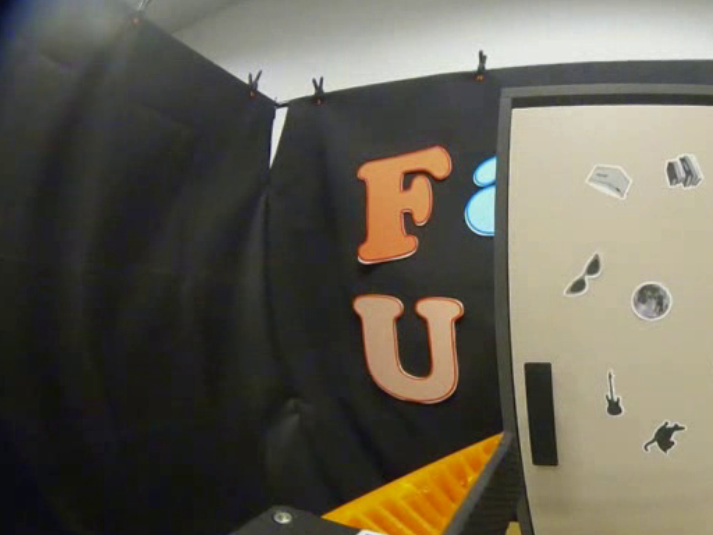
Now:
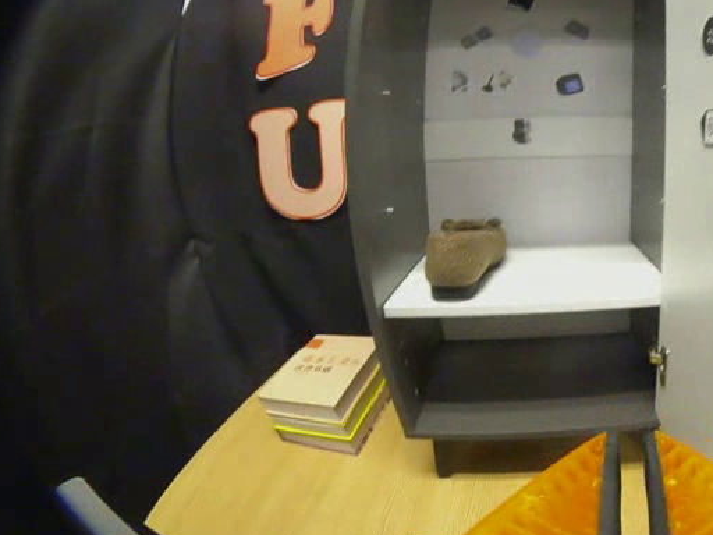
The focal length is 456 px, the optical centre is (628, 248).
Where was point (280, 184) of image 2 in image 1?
[387, 367]
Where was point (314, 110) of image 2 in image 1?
[421, 305]
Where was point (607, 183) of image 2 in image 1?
out of view
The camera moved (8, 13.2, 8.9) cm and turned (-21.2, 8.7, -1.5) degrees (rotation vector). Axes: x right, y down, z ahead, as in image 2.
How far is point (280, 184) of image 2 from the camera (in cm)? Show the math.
In image 1: (387, 367)
Lens distortion: too large to triangulate
Depth by eye ≈ 86.0 cm
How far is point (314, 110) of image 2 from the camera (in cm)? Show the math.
In image 1: (421, 305)
Lens distortion: too large to triangulate
Depth by eye ≈ 82.8 cm
